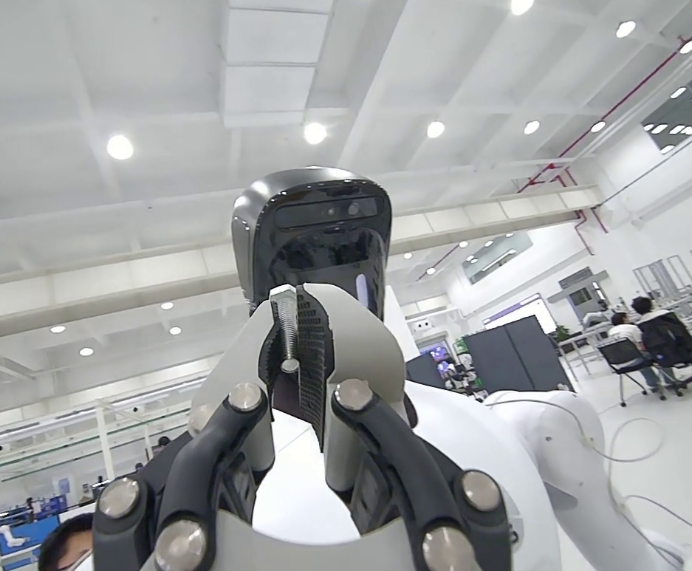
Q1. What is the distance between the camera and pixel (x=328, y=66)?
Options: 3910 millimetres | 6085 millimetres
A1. 3910 millimetres

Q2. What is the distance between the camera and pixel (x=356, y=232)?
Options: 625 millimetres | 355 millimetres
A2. 355 millimetres

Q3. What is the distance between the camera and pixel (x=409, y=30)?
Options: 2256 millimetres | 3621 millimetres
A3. 3621 millimetres

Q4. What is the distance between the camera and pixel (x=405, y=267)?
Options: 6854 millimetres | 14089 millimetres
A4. 6854 millimetres

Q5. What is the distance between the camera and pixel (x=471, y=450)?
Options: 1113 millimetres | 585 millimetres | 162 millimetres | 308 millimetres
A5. 308 millimetres

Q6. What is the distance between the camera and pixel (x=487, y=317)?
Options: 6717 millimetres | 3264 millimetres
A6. 6717 millimetres

